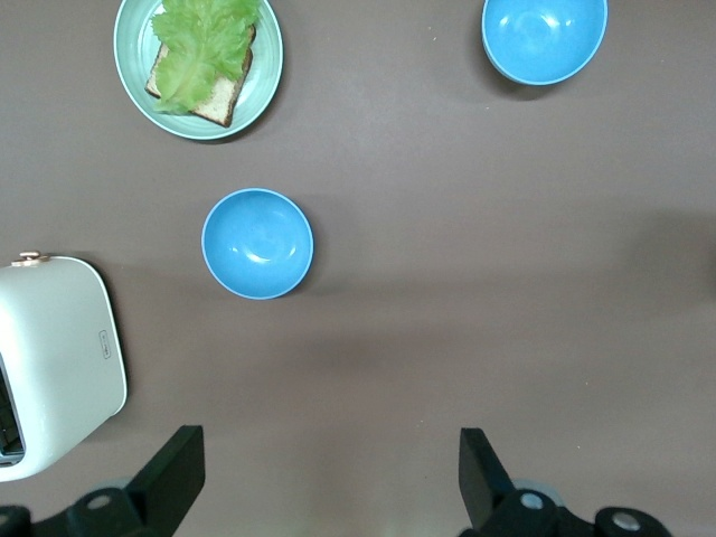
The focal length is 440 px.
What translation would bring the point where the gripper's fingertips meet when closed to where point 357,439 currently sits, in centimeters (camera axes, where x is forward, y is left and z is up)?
(46.2, -0.4, -17.8)

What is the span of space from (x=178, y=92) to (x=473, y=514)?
537 millimetres

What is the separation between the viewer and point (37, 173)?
22.11 inches

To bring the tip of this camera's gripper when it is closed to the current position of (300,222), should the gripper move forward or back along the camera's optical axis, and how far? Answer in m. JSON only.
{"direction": "forward", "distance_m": 0.377}

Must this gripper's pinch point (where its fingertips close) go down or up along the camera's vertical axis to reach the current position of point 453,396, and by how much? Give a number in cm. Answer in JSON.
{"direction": "down", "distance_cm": 11.2}

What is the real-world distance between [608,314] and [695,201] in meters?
0.179

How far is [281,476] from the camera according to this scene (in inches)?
25.26

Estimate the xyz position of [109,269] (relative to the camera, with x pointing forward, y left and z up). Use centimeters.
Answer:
(58.5, 34.3, 0.6)

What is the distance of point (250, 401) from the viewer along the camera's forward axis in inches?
24.35

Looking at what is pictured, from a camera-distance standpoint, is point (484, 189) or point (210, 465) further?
point (210, 465)

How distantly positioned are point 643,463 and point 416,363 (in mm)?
368

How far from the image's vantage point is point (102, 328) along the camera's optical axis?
563 millimetres

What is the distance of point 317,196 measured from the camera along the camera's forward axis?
0.561 metres

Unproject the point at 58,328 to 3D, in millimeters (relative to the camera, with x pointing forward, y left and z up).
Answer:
(486, 342, -62)

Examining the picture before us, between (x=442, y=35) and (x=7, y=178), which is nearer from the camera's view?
(x=442, y=35)

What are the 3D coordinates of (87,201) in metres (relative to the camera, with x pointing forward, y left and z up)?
(0.568, 0.361, 0.094)

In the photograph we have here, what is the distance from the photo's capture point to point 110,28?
0.525 meters

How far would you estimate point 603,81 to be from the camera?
1.727ft

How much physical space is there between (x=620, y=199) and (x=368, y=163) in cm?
32.7

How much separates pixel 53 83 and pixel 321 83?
0.338 meters

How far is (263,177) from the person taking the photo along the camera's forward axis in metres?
0.558

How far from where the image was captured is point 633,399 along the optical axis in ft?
1.988

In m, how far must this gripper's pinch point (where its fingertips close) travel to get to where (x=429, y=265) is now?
0.429

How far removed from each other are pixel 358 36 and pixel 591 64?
0.285 m

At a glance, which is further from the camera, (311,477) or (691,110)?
(311,477)
